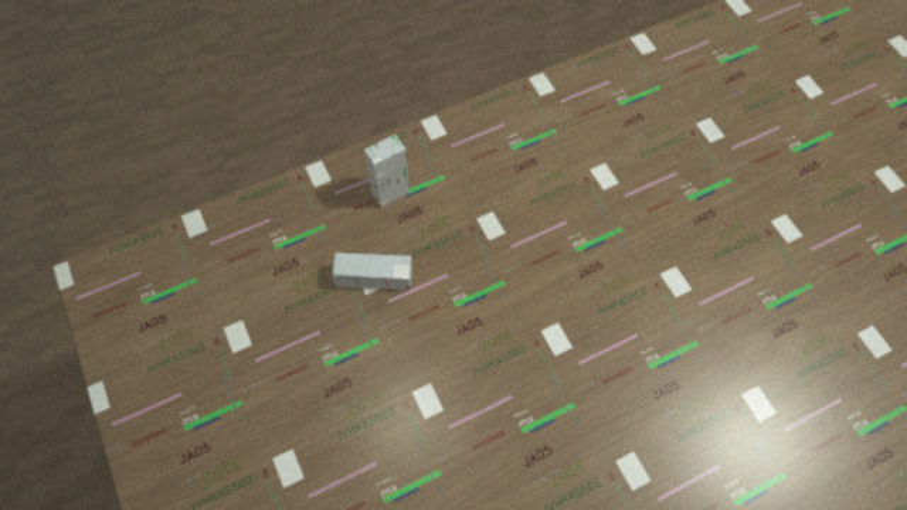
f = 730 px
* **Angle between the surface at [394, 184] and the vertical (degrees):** 0
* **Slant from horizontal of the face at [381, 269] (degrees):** 2
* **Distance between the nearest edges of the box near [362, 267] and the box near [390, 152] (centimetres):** 9.5
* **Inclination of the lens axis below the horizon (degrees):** 64
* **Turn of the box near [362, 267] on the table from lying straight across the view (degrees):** 2
